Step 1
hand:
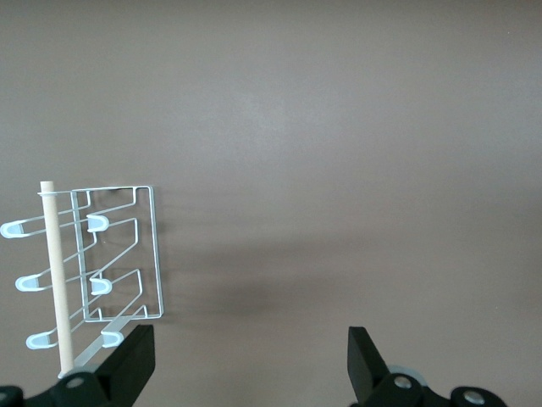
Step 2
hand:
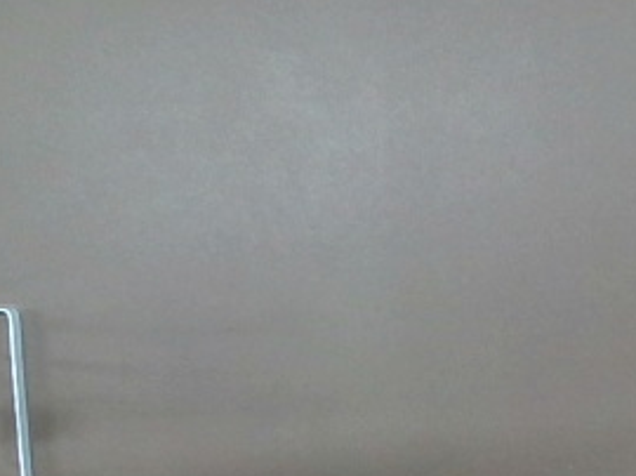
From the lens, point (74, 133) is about 556 millimeters away.
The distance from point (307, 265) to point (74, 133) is 157 millimeters.
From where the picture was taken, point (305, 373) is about 551 millimeters away.
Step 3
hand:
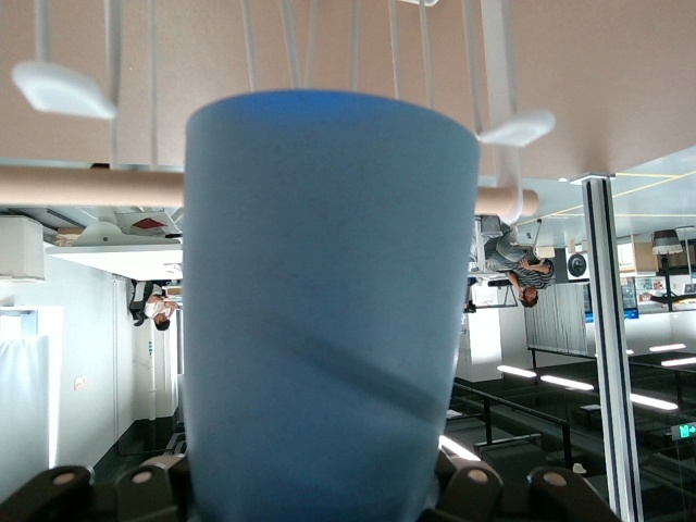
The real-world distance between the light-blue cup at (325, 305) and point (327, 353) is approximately 10 millimeters.
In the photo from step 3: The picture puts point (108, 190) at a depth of 151 millimeters.
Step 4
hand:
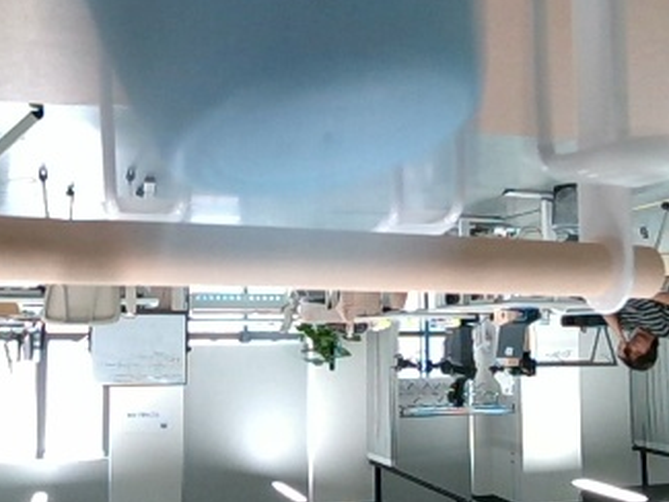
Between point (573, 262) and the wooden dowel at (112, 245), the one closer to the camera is the wooden dowel at (112, 245).
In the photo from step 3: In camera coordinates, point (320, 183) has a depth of 79 millimeters.
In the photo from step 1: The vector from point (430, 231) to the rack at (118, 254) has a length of 541 millimeters.
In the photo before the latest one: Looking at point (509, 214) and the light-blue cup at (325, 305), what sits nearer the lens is the light-blue cup at (325, 305).
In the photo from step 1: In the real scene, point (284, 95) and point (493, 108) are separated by 354 millimeters, point to point.
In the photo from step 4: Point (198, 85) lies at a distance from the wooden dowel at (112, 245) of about 48 millimeters.
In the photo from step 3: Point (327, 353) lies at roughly 84 millimeters from the camera.
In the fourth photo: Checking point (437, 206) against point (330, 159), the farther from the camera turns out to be point (437, 206).
